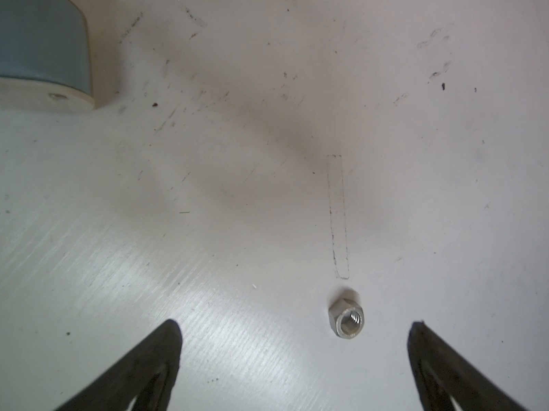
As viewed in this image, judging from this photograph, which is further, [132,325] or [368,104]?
[368,104]

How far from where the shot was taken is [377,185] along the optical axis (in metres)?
0.176

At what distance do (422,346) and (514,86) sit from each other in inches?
10.57

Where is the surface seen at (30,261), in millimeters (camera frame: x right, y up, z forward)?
(-127, -28, 134)

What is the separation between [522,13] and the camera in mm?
196

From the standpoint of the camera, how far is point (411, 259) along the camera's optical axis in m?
0.190

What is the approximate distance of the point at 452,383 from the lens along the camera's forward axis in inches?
2.50

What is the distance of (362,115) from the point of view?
16.8cm

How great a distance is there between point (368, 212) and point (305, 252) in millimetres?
59

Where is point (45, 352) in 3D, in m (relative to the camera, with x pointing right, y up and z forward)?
(-0.125, -0.076, 0.139)

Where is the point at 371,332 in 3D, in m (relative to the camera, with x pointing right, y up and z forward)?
(0.083, -0.100, 0.187)

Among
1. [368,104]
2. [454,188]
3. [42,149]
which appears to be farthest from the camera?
[454,188]

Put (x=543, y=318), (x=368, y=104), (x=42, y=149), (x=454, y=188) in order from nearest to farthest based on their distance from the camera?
(x=42, y=149) < (x=368, y=104) < (x=454, y=188) < (x=543, y=318)

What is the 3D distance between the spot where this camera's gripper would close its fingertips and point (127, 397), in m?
0.056

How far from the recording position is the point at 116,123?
13.6cm

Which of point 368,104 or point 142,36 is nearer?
point 142,36

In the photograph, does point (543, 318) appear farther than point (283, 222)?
Yes

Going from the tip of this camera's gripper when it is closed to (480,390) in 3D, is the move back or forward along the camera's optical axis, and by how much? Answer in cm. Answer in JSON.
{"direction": "back", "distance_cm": 3.8}

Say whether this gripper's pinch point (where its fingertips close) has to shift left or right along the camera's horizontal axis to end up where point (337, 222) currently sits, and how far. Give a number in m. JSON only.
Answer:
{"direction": "right", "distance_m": 0.041}

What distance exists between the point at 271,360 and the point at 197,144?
0.493 feet

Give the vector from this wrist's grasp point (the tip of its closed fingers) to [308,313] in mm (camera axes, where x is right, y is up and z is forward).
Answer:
(18, -26, 79)

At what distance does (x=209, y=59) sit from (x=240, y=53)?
0.019 meters

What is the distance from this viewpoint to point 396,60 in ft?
0.560

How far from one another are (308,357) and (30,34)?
22.2cm

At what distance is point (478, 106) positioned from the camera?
7.61 inches

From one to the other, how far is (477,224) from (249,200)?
0.220 metres

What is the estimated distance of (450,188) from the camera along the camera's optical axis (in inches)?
7.61
